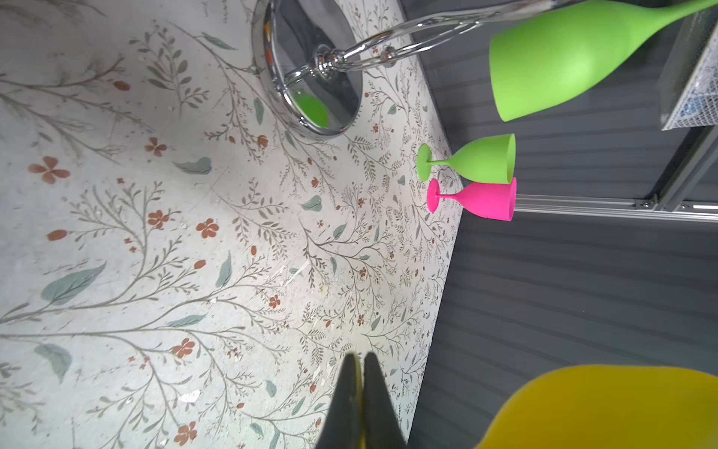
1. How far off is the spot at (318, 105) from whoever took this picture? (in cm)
Somewhere near 27.7 cm.
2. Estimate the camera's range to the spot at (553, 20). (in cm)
About 21.5 cm from the camera.
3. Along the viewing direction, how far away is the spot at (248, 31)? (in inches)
9.1 in, roughly.
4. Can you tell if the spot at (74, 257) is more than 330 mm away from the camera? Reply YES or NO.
NO.
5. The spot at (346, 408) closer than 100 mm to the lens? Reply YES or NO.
YES.
